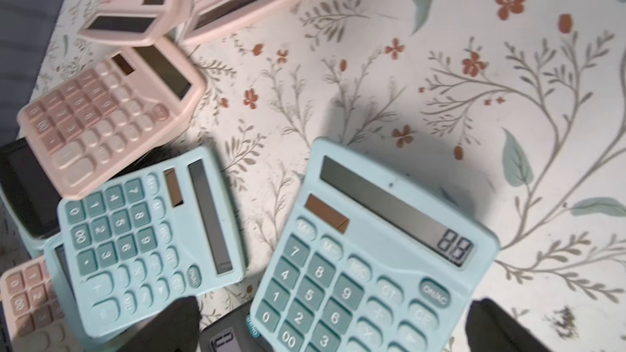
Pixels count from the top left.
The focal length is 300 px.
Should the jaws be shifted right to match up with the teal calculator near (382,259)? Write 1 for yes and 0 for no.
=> 1
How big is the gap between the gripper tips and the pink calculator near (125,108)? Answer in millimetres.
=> 287 mm.
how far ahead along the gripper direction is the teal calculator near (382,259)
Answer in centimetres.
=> 7 cm.
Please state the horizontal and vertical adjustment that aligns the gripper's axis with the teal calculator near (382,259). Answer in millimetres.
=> Right by 28 mm and down by 55 mm.
